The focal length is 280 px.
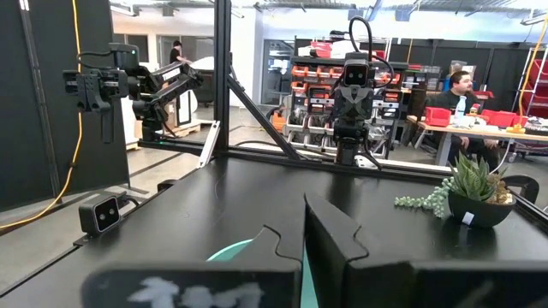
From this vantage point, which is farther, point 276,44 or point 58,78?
point 276,44

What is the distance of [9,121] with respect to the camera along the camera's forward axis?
1716 millimetres

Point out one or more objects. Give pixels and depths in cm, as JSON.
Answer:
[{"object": "table", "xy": [411, 235], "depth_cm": 45.7}]

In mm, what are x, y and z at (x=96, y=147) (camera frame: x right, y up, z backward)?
(-1457, 64, -2235)

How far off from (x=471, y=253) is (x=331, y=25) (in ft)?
15.08

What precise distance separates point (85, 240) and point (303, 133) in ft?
6.83

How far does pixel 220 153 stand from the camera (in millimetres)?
810

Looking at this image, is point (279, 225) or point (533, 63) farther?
point (533, 63)

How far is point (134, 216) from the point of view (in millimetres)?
464

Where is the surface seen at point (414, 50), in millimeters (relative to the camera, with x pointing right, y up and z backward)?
(1845, 1393, -3627)

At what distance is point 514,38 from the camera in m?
3.62

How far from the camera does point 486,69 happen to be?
3.42 m

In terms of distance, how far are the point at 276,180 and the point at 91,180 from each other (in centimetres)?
222.5

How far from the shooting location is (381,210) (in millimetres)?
541

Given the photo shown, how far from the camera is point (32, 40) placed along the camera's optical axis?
1722 millimetres

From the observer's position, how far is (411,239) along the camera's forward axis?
446 millimetres

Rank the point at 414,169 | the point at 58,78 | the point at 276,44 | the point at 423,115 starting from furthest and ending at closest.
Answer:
the point at 276,44 → the point at 423,115 → the point at 58,78 → the point at 414,169

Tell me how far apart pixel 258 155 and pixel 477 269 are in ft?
2.52
